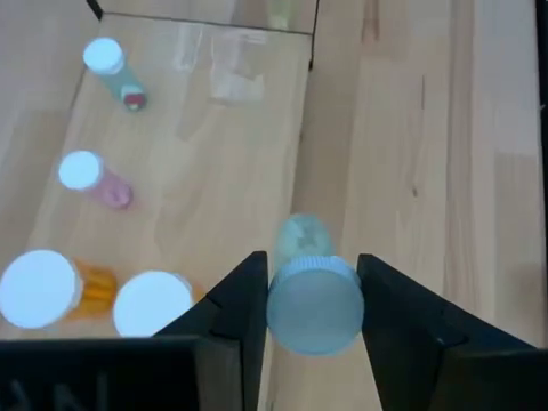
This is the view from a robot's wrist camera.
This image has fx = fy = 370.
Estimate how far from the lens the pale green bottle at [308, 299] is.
It's about 9.4 cm away.

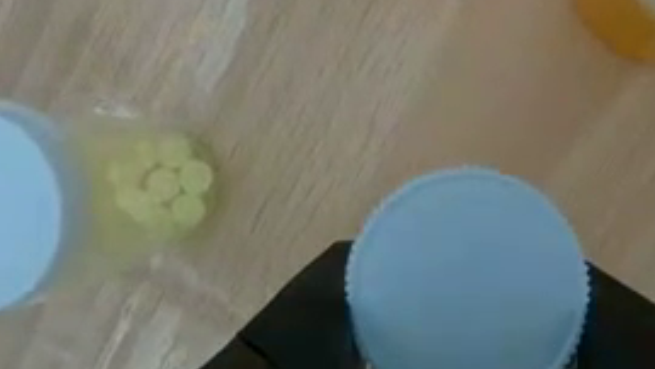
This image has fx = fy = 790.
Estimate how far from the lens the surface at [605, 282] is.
It's about 8.8 cm away.

